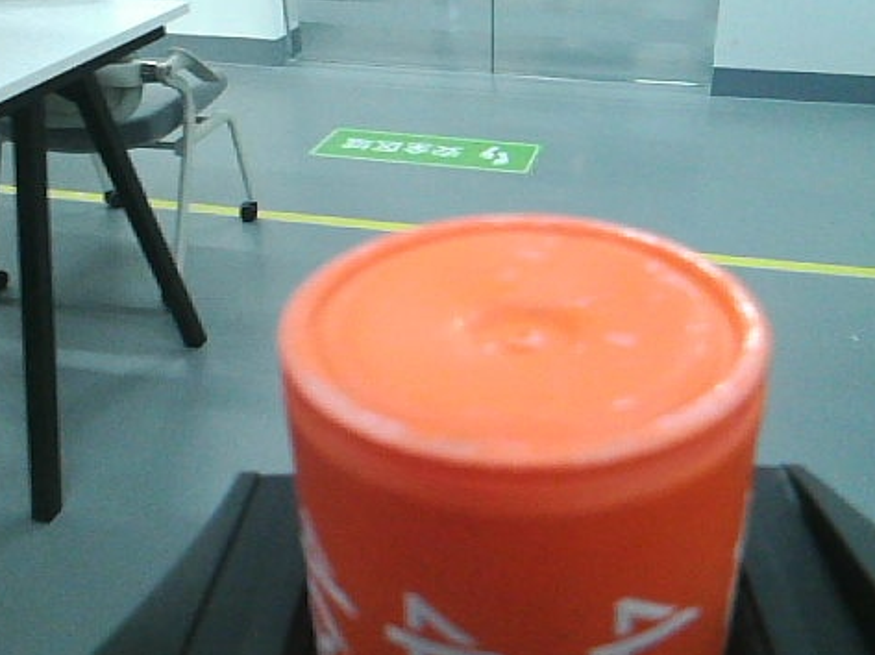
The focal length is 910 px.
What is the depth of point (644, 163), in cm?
308.1
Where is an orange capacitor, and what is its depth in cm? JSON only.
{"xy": [524, 478], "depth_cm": 6.9}
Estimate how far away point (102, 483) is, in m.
1.656
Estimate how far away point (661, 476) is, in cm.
7.1
